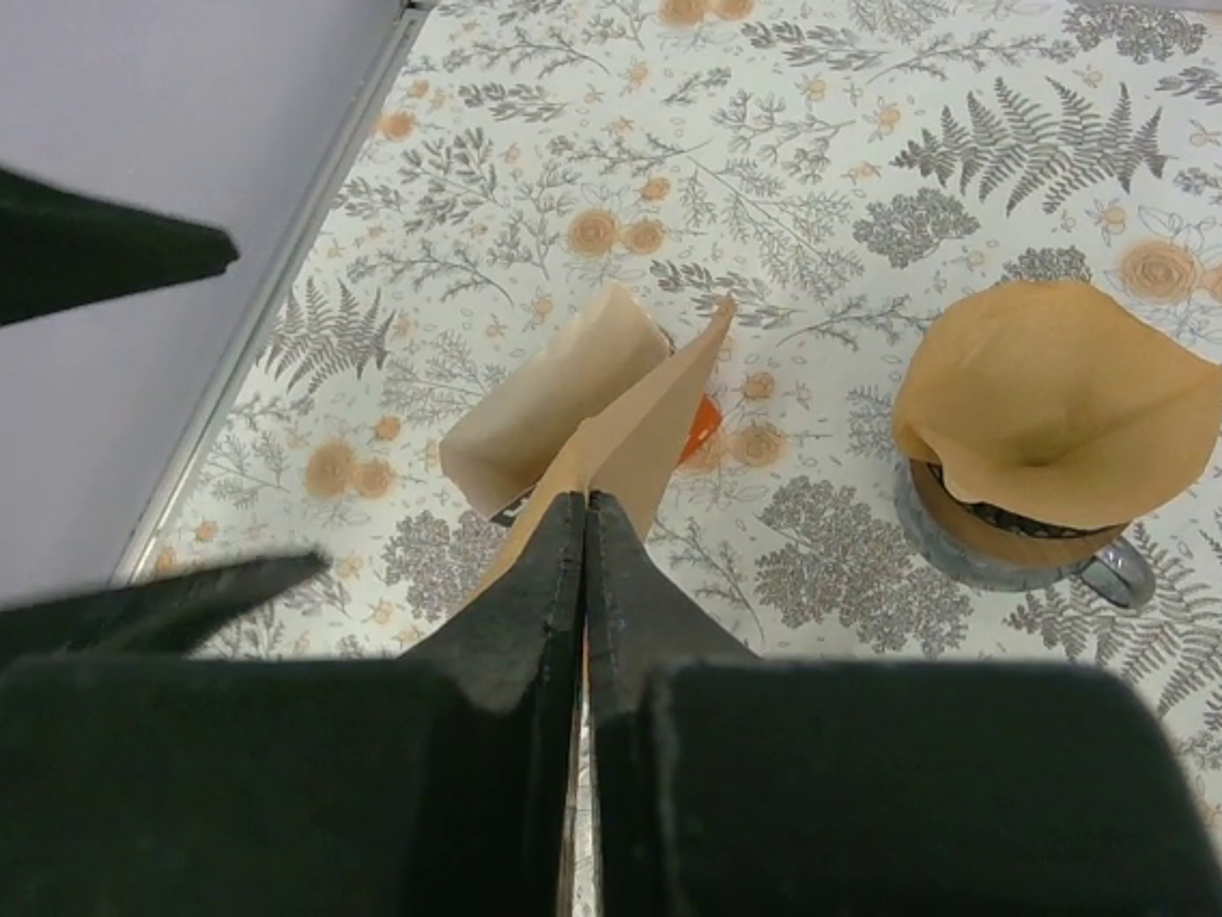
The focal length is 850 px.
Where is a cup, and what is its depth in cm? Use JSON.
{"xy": [992, 549], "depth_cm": 37.5}
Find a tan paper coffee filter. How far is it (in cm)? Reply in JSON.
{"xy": [1059, 412], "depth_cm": 36.6}
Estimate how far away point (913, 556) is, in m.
0.484
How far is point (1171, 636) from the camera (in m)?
0.431
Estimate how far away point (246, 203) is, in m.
0.743
